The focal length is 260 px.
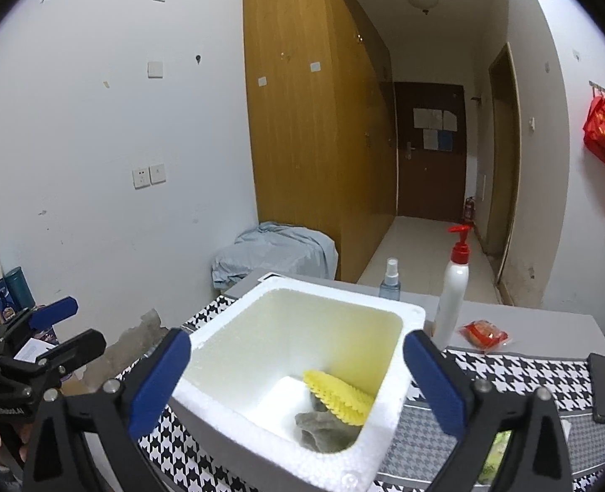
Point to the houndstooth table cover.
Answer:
(505, 374)

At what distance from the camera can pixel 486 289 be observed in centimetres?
174.7

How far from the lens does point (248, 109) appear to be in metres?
1.48

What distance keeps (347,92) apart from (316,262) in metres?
1.08

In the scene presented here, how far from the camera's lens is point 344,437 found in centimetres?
19.1

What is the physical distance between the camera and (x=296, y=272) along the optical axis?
1272 mm

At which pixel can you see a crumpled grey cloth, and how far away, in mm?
(321, 428), 198 mm

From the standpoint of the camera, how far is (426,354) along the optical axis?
0.08 meters

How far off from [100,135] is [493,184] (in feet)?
10.25

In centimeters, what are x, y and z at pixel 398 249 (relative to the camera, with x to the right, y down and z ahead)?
(102.2, 3.4, 261.5)

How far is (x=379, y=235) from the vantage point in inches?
105.84

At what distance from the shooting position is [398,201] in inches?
145.76

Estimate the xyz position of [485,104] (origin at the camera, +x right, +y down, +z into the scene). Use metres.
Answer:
(2.123, -1.660, 2.056)

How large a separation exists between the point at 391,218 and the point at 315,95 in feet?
8.02

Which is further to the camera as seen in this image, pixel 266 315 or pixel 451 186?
pixel 451 186

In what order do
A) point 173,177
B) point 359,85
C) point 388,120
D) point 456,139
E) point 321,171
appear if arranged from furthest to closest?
point 456,139 > point 388,120 > point 359,85 > point 321,171 > point 173,177

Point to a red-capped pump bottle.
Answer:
(454, 289)

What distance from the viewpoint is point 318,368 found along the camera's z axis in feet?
0.94

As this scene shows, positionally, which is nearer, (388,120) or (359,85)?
(359,85)

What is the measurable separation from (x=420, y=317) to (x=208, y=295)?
54.80 inches

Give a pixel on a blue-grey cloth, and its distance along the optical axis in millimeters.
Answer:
[275,252], 1379 millimeters

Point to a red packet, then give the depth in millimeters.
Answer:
(484, 333), 337 millimeters

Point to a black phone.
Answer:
(603,387)
